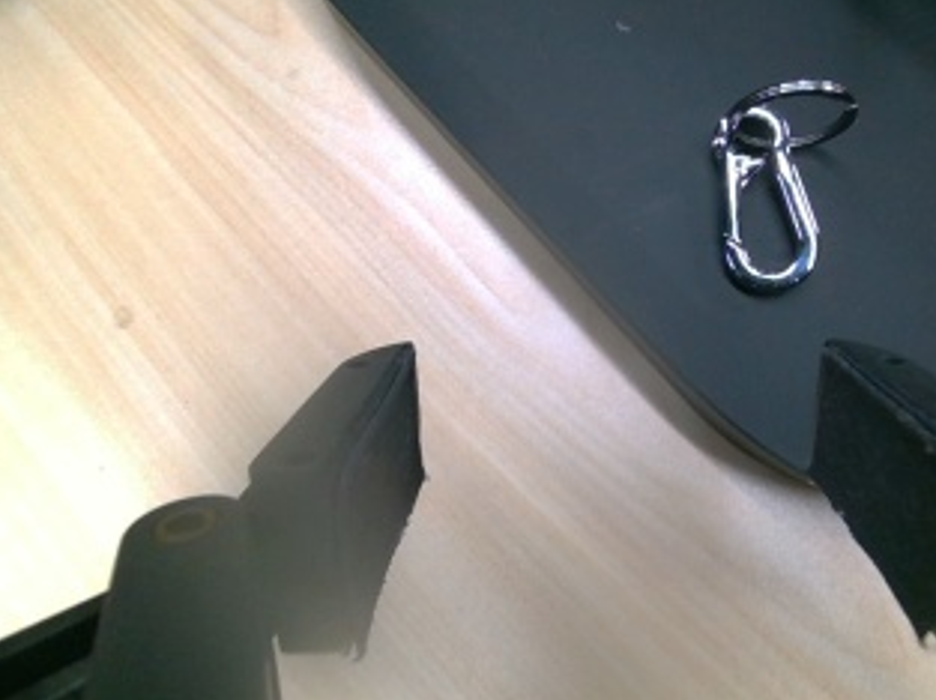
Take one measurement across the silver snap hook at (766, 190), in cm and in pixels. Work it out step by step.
True size ≈ 5.9 cm
Endpoints: (740, 286), (797, 81)
Size in pixels = √((797 − 740)² + (286 − 81)²) = 213 px
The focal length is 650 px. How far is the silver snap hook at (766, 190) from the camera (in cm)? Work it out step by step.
Distance = focal length × true size ÷ size in pixels = 650 × 5.9 ÷ 213 = 18.0 cm
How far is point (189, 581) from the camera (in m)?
0.058
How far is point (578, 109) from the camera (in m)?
0.179
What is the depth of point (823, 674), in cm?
15.4
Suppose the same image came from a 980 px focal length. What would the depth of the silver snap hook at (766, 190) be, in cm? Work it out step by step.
Distance = focal length × true size ÷ size in pixels = 980 × 5.9 ÷ 213 = 27.1 cm
